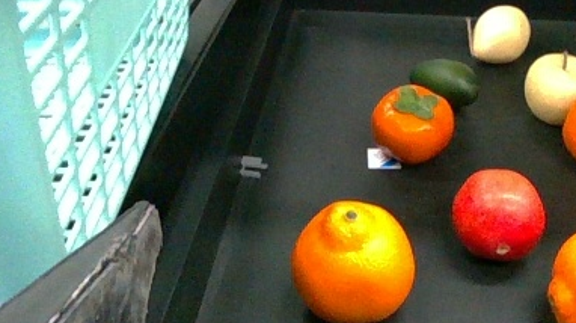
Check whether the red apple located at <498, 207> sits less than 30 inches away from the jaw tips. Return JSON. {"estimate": true}
